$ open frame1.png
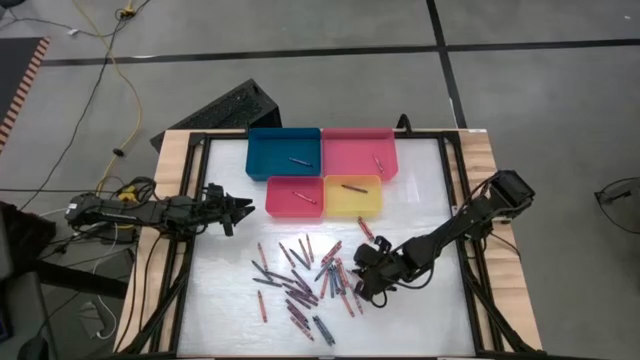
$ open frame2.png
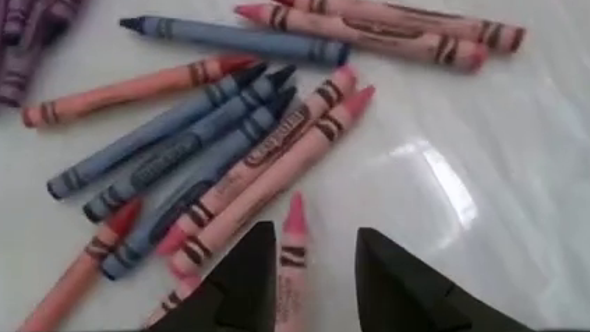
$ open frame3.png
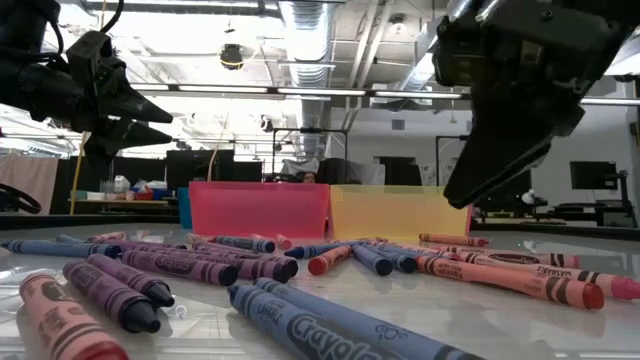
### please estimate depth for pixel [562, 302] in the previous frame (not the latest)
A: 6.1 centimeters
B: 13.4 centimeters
B

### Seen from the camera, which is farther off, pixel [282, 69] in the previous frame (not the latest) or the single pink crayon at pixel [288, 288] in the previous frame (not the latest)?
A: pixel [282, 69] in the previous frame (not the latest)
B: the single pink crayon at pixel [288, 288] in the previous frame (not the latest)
A

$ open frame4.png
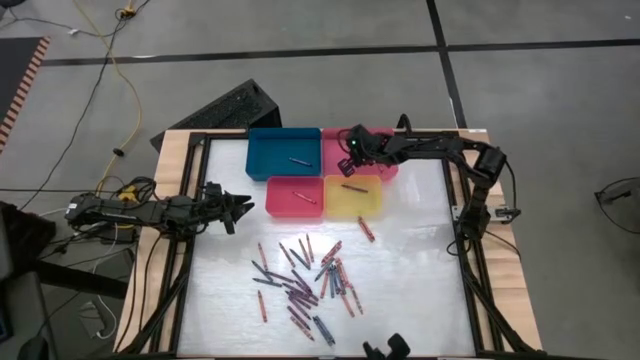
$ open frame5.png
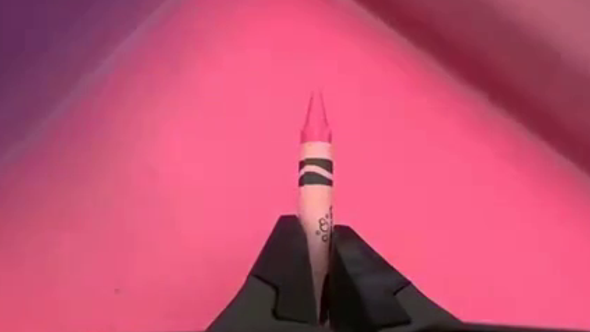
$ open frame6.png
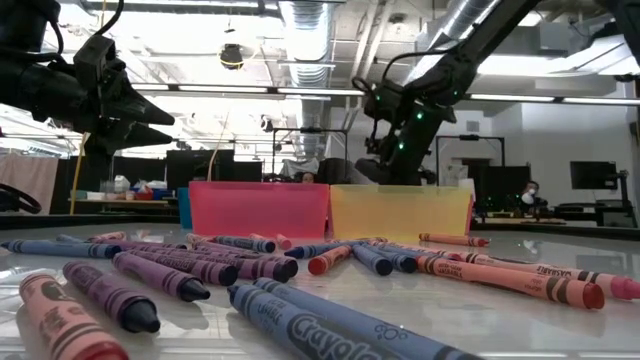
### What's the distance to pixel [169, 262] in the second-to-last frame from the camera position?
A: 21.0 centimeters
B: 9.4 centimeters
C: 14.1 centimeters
C

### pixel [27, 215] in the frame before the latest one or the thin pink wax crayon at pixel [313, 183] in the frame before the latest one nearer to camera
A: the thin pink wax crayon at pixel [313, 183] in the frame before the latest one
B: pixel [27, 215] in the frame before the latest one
A

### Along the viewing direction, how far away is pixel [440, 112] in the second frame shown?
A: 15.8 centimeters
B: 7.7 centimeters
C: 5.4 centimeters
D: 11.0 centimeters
A

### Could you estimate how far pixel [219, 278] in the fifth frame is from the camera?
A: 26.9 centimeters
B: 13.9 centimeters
B

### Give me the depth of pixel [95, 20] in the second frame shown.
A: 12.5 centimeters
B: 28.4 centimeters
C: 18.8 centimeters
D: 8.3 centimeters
C

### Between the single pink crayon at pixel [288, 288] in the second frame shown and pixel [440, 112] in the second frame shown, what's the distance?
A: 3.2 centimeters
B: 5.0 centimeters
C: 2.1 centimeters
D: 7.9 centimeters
D

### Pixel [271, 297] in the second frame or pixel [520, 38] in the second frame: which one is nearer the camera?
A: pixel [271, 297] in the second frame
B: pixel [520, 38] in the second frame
A

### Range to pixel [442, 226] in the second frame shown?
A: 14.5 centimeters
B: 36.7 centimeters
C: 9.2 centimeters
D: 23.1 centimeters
A

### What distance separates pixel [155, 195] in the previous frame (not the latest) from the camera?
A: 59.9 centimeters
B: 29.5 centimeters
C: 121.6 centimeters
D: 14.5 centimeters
D

